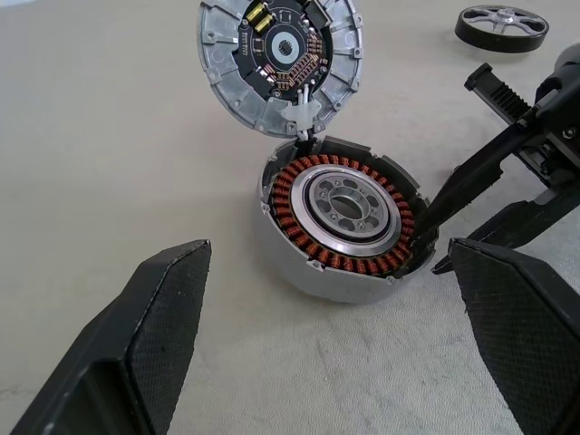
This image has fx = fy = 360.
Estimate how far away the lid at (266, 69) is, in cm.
16.5
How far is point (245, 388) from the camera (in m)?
0.14
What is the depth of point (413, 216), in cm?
17.7
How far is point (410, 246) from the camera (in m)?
0.17
